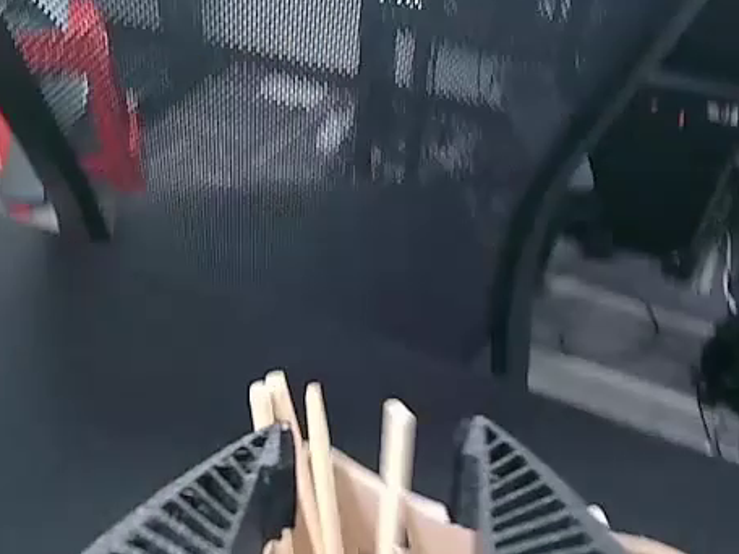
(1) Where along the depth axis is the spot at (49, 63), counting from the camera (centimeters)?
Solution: 43.1
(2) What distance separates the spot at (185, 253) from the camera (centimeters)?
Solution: 56.4
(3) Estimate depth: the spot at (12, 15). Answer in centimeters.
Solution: 39.4
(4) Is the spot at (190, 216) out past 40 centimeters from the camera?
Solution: yep
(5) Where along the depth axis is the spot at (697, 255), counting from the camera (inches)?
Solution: 64.0
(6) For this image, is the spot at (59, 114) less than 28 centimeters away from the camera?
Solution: nope
